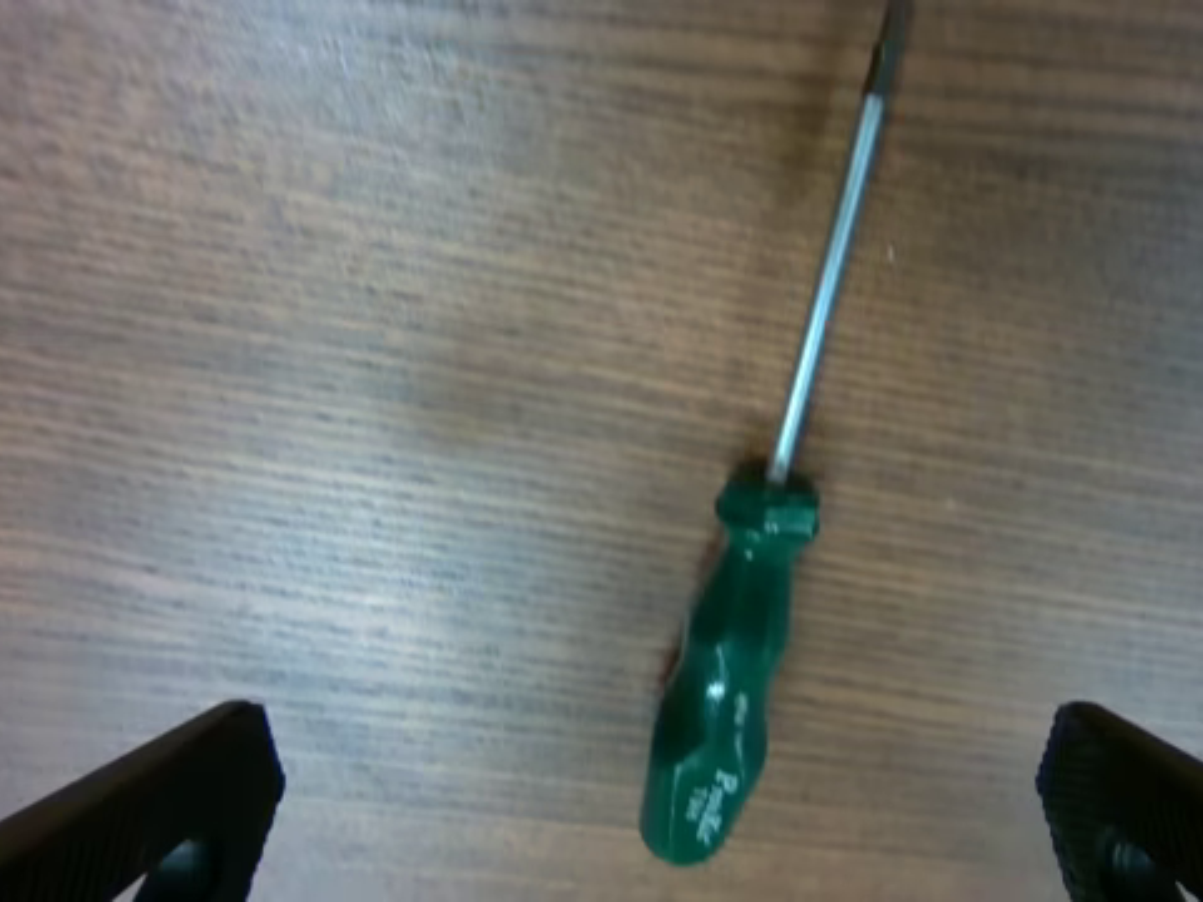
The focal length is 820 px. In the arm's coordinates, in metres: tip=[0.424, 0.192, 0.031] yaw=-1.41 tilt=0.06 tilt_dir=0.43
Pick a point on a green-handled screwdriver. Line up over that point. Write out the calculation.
Green-handled screwdriver: at (705, 760)
Spot straight below the gripper: (666, 554)
Offset right in the picture ≈ 0.007 m
Offset up in the picture ≈ -0.027 m
Picture right, in the arm's axes = (cos(yaw), sin(yaw)) = (cos(-1.41), sin(-1.41)) = (0.160, -0.987)
Picture up, in the arm's axes = (-sin(yaw), cos(yaw)) = (0.987, 0.160)
Move = offset right × picture right + offset up × picture up = 0.007 × (0.160, -0.987) + (-0.027) × (0.987, 0.160) = (-0.026, -0.011) m
Target = tip + move = (0.424, 0.192) + (-0.026, -0.011) = (0.398, 0.181) m
Length of the move = √((-0.026)² + (-0.011)²) = 0.028 m
Lined up already (within 0.02 m)? 0.028 ≥ 0.02, so no
